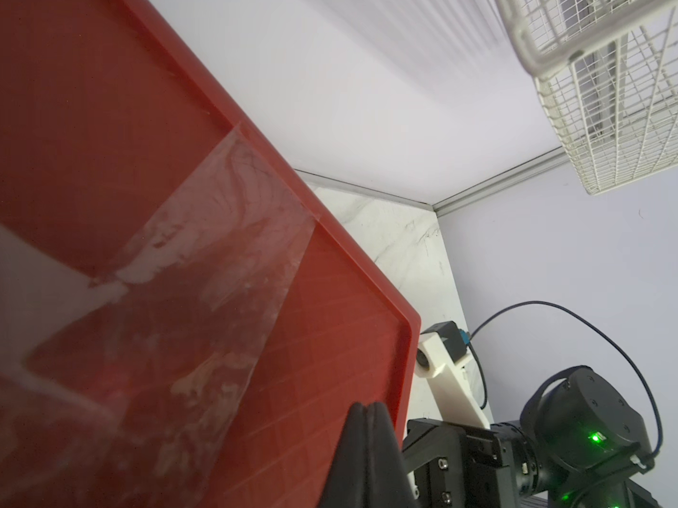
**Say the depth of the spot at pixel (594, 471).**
245 millimeters

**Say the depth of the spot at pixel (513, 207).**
725 millimeters

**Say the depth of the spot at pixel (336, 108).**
375 millimeters

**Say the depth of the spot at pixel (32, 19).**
90 millimeters

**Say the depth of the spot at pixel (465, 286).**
812 millimeters

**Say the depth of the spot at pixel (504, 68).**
367 millimeters

